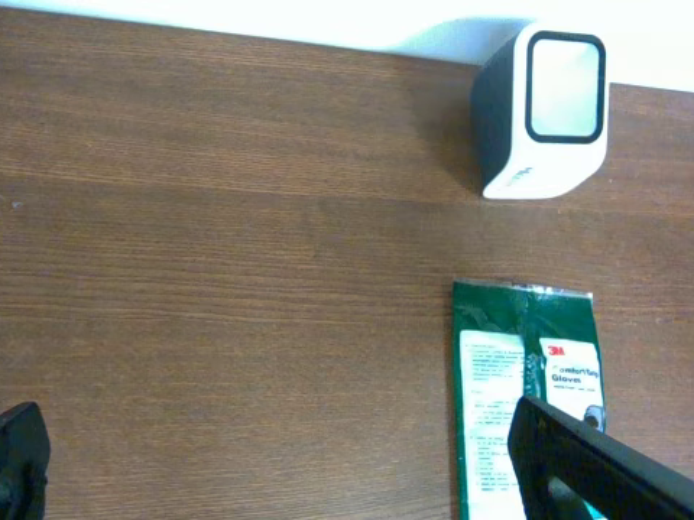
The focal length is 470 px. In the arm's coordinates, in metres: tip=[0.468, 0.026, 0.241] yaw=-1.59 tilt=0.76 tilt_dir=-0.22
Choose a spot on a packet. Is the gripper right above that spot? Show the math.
Packet: at (527, 341)
Going straight down, the gripper lands at: (214, 406)
Offset right in the image ≈ 0.254 m
Offset up in the image ≈ 0.052 m
Image right, in the arm's axes = (cos(yaw), sin(yaw)) = (cos(-1.59), sin(-1.59)) = (-0.019, -1.000)
Image up, in the arm's axes = (-sin(yaw), cos(yaw)) = (1.000, -0.019)
Move = offset right × image right + offset up × image up = 0.254 × (-0.019, -1.000) + 0.052 × (1.000, -0.019) = (0.047, -0.255) m
Target = tip + move = (0.468, 0.026) + (0.047, -0.255) = (0.515, -0.229) m
Length of the move = √(0.047² + (-0.255)²) = 0.259 m
Lined up (within 0.02 m)? 0.259 ≥ 0.02, so no
